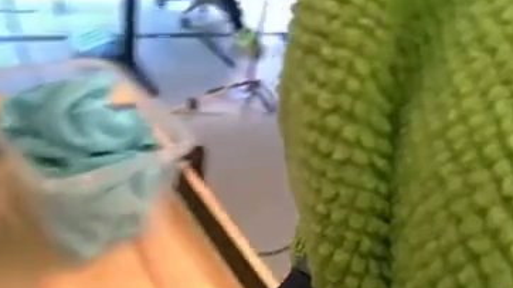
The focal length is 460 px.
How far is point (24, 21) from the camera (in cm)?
274.0
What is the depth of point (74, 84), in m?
0.54
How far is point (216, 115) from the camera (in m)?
2.57
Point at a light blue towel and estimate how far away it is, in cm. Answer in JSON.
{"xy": [77, 136], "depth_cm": 51.7}
